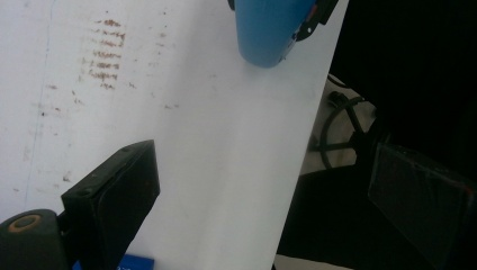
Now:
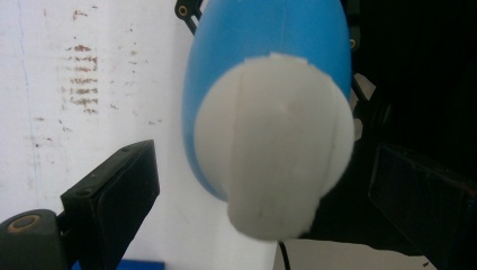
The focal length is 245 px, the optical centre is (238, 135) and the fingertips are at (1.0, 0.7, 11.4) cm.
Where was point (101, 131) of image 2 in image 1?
[115, 108]
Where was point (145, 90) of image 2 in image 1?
[167, 73]
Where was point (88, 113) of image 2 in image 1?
[104, 87]
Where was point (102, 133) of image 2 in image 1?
[115, 110]
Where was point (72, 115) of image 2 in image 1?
[87, 87]
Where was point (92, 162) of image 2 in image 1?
[99, 139]
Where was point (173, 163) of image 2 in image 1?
[182, 152]
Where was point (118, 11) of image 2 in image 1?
out of view
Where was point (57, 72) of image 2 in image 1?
[82, 43]
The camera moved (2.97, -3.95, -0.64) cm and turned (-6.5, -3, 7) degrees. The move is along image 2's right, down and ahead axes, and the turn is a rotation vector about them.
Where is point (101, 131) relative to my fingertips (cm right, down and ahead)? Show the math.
In image 1: (115, 108)
Lens distortion: small
Corrected for the turn = (115, 108) rotated by (6.5, 3, -7) degrees = (125, 95)
Parallax in y = 95 − 131 = -36 px
Pixels from centre = 95 − 135 = -40 px
Depth = (focal length × move down − pixels from centre × move ahead) ÷ parallax = (245 × (-3.95) − (-40) × (-0.64)) ÷ (-36) = (-967.75 − 25.6) ÷ (-36) = -993.35 ÷ (-36) = 27.6 cm
Right of the camera ≈ -15.6 cm
Down from the camera ≈ -0.6 cm
Offset = (right, down, depth) − fingertips = (-15.6, -0.6, 27.6) − (1.0, 0.7, 11.4) = (-16.6, -1.3, 16.2) cm
Between the fingers? no
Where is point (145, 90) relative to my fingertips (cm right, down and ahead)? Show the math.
In image 1: (167, 73)
Lens distortion: small
Corrected for the turn = (167, 73) rotated by (6.5, 3, -7) degrees = (170, 52)
Parallax in y = 52 − 90 = -38 px
Pixels from centre = 52 − 135 = -83 px
Depth = (focal length × move down − pixels from centre × move ahead) ÷ parallax = (245 × (-3.95) − (-83) × (-0.64)) ÷ (-38) = (-967.75 − 53.12) ÷ (-38) = -1020.87 ÷ (-38) = 26.9 cm
Right of the camera = (x − centre x) × depth ÷ focal length = (145 − 238) × 26.9 ÷ 245 = -10.2 cm
Down from the camera = (y − centre y) × depth ÷ focal length = (90 − 135) × 26.9 ÷ 245 = -4.9 cm
Offset = (right, down, depth) − fingertips = (-10.2, -4.9, 26.9) − (1.0, 0.7, 11.4) = (-11.2, -5.6, 15.5) cm
Between the fingers? no
